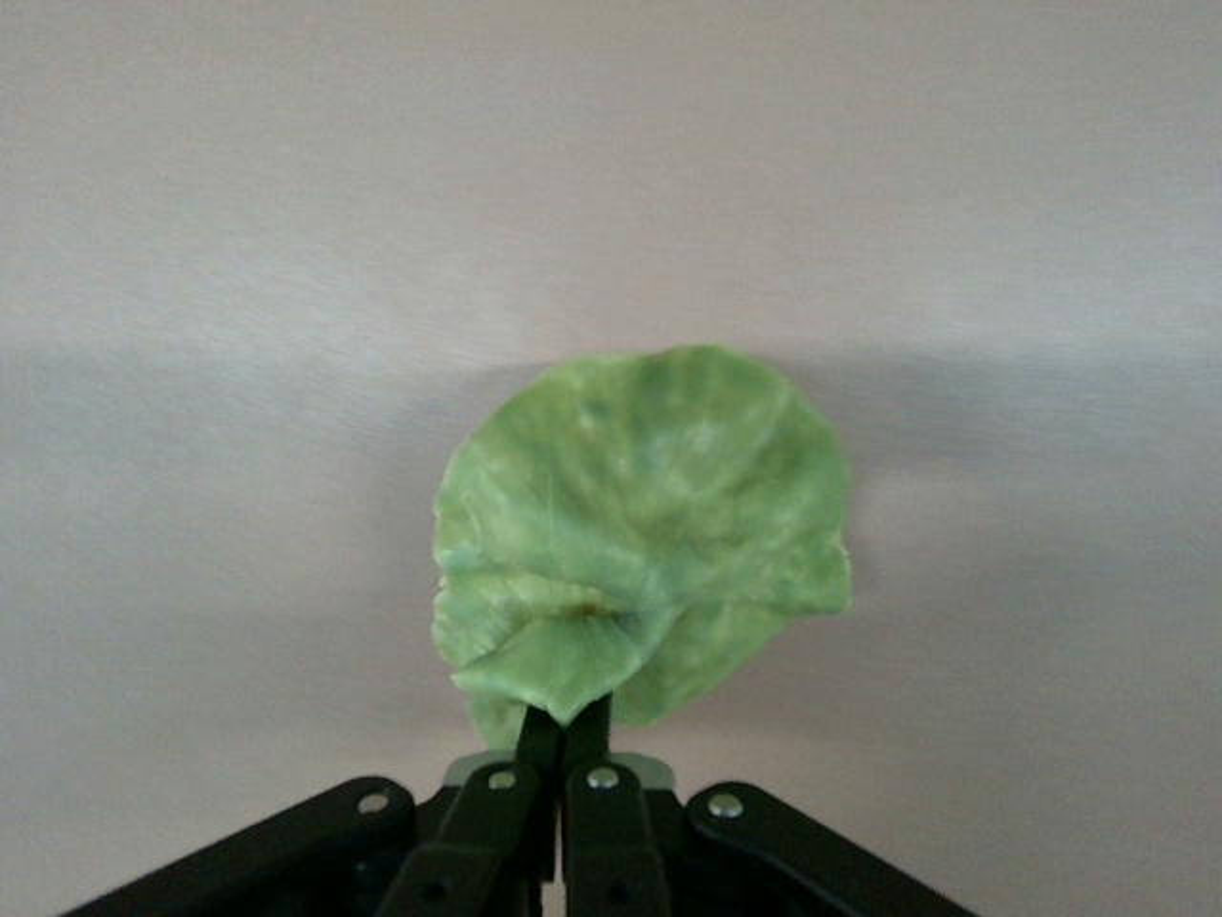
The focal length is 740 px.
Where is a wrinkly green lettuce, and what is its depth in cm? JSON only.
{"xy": [642, 514], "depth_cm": 15.1}
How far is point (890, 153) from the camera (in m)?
0.194
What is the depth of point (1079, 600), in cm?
20.9
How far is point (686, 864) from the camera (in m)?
0.108
